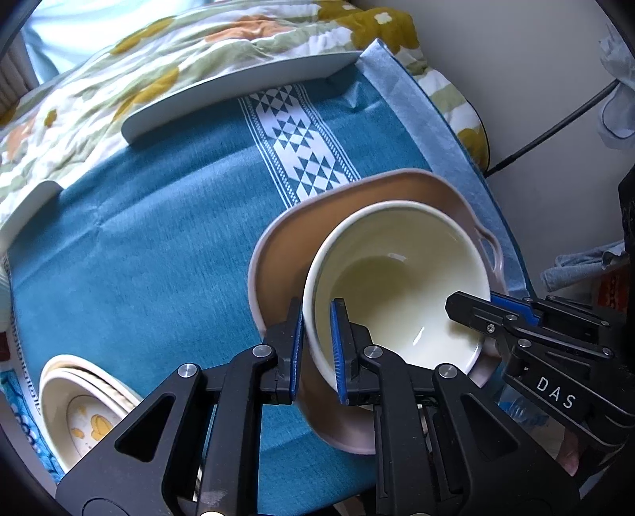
Say which is nearer to the lens: the surface at (272, 197) or the surface at (454, 76).
the surface at (272, 197)
Say which is nearer to the lens: the surface at (204, 297) or the surface at (379, 95).
the surface at (204, 297)
Say which is nearer to the lens: the surface at (284, 439) or the teal tablecloth at pixel (159, 246).
the surface at (284, 439)
Say which is nearer to the lens: the surface at (401, 268) or the surface at (293, 132).
the surface at (401, 268)
